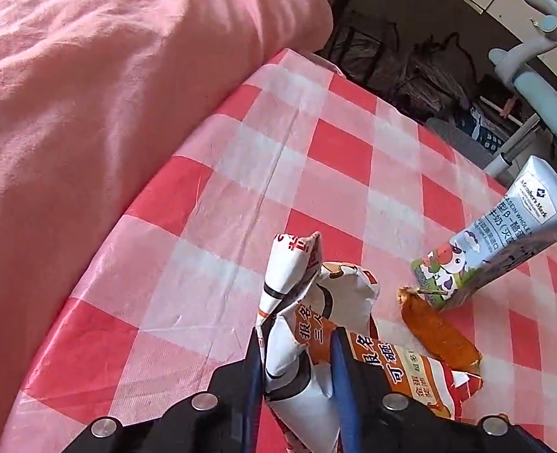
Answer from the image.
**Question:** Distance of the point at (404, 95) from the lens, in cm?
**Answer:** 127.0

**Question:** How far into the scene is the point at (83, 186), counting from the camera, in cm?
**Answer:** 16.4

**Question:** Please give distance of the point at (83, 186) from the point at (261, 120). Use cm.
**Answer:** 14.9

**Question:** Estimate how far from the lens the point at (419, 383) is. Use cm.
**Answer:** 13.0

**Question:** Depth of the point at (34, 219) from the viewer, in cm?
**Answer:** 13.7

**Question:** closer to camera: the point at (261, 120) or the point at (477, 360)?
**Answer:** point at (477, 360)

**Question:** how far is it the point at (34, 219) to the point at (419, 383)
Use cm.
**Answer:** 20.3

